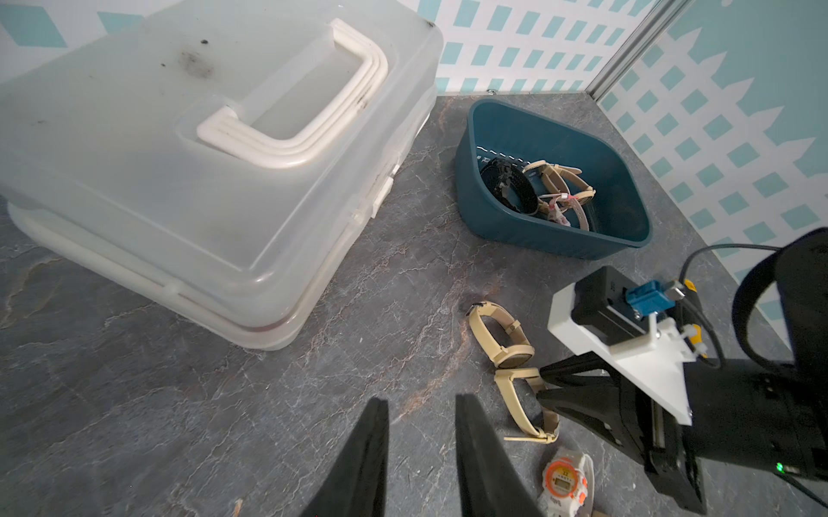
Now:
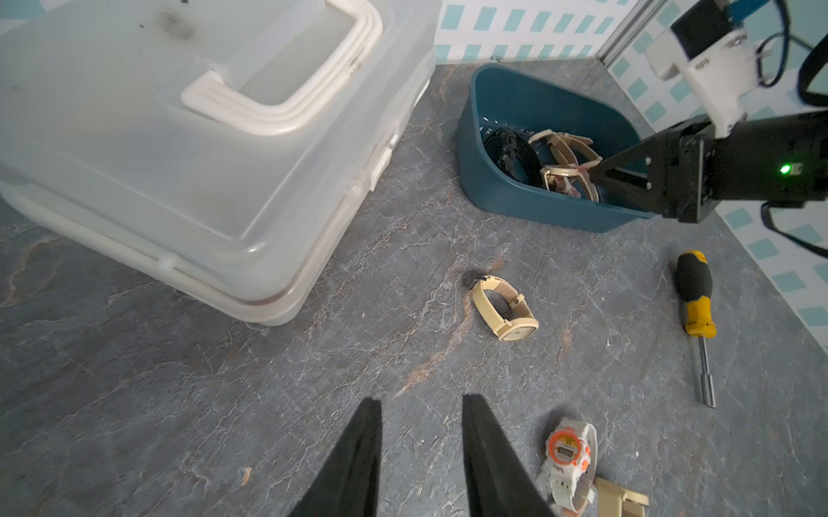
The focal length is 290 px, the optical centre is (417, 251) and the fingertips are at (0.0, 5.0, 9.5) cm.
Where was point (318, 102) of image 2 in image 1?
[326, 137]
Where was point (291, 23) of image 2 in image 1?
[302, 63]
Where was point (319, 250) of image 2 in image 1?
[321, 276]
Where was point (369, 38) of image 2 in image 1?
[376, 78]
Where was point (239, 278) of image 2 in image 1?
[244, 306]
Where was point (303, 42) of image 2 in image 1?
[312, 80]
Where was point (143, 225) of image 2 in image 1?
[155, 254]
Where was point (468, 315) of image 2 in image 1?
[465, 341]
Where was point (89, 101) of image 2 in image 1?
[110, 135]
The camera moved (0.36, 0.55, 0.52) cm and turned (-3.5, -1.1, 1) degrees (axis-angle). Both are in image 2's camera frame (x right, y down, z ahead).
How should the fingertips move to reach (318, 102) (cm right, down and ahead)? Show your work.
Match in image 1: (326, 137)
Lens distortion: small
Corrected for the turn = (326, 137) rotated by (3.5, 1.1, -1) degrees = (328, 118)
Disparity in y = 118 - 102 = 16 px
Pixels from centre = 118 - 251 = -133 px
Depth = (focal length × move down - pixels from centre × move ahead) / disparity = (290 × 0.55 - (-133) × 0.52) / 16 = (159.5 - (-69.16)) / 16 = 228.66 / 16 = 14.3 cm
Right of the camera ≈ -4.9 cm
Down from the camera ≈ -6.9 cm
From the fingertips = (right, down, depth) - fingertips = (-4.9, -6.9, 14.3) - (0.0, 5.0, 9.5) = (-4.9, -11.9, 4.8) cm
Between the fingers? no
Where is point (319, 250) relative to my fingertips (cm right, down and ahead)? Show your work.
Match in image 1: (321, 276)
Lens distortion: small, but non-square pixels can throw off triangulation
Estimated depth ≈ 17.4 cm
Right of the camera = (x - centre x) × depth / focal length = (319 - 417) × 17.4 / 290 = -5.9 cm
Down from the camera = (y - centre y) × depth / focal length = (250 - 251) × 17.4 / 290 = -0.1 cm
From the fingertips = (right, down, depth) - fingertips = (-5.9, -0.1, 17.4) - (0.0, 5.0, 9.5) = (-5.9, -5.1, 7.9) cm
Between the fingers? no
